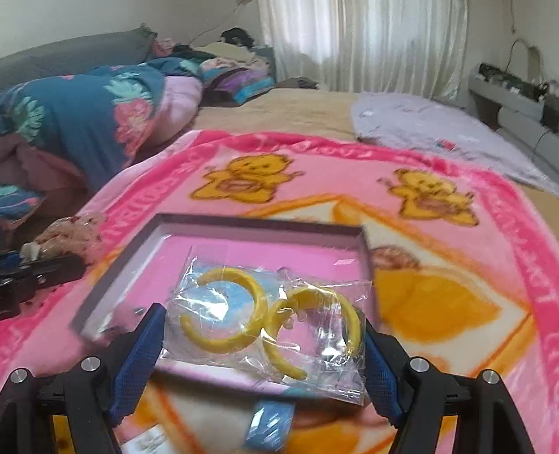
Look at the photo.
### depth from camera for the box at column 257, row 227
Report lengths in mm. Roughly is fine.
377 mm.

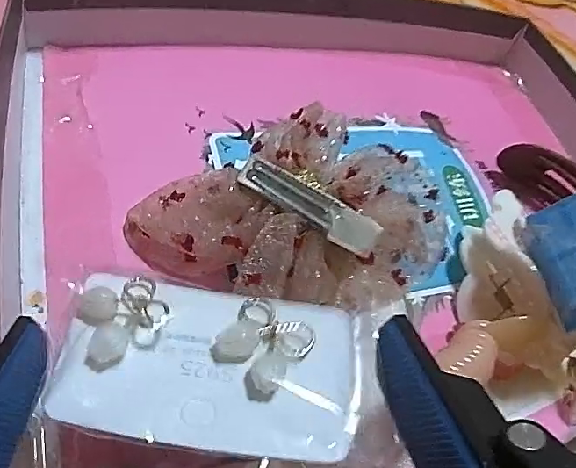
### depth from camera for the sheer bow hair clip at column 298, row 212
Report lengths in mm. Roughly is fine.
156 mm.

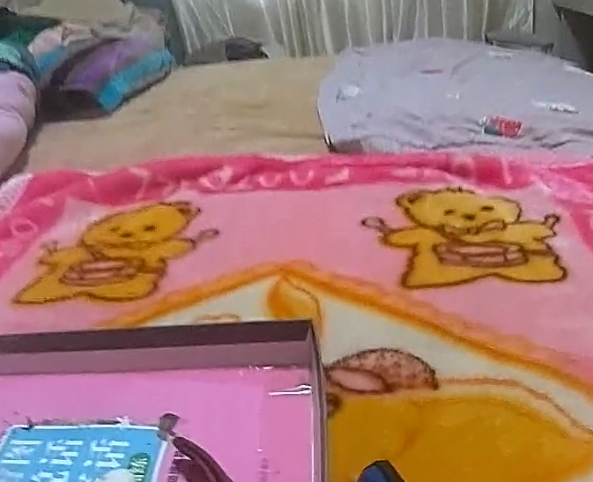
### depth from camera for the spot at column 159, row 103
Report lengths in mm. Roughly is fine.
1254 mm.

